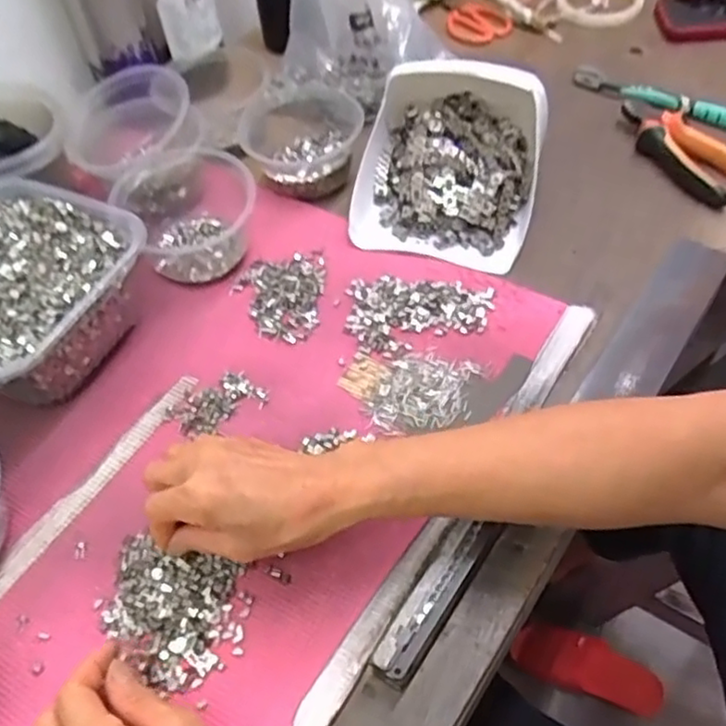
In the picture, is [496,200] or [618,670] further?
[618,670]

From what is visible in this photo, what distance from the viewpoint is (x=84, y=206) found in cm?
53.6

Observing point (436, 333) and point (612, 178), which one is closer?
point (436, 333)

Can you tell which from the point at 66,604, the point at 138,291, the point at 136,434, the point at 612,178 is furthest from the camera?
the point at 612,178

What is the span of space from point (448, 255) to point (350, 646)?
1.118 ft

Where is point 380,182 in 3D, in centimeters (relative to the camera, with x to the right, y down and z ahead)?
(1.6, -15.9, 63.0)

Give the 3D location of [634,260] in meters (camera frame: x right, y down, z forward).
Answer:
(0.225, -0.082, 0.565)

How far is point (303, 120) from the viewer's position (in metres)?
0.72

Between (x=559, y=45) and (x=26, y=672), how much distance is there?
2.608 ft

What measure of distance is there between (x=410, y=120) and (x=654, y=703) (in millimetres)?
886

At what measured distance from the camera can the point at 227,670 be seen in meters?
0.37

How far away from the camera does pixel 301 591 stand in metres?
0.40

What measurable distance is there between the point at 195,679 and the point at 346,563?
0.11 meters

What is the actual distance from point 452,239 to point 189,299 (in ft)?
0.75

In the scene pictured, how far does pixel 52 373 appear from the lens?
1.571 ft

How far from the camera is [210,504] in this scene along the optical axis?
0.36m

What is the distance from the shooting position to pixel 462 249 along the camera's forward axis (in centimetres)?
58.8

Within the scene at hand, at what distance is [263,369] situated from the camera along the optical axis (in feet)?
1.69

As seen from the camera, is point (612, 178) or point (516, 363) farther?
point (612, 178)

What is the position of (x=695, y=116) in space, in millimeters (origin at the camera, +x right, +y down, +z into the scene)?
(325, -236, 685)

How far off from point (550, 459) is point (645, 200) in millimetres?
360

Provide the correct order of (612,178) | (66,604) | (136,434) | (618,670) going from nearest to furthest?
(66,604) < (136,434) < (612,178) < (618,670)

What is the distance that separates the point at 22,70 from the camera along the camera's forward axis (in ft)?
2.22
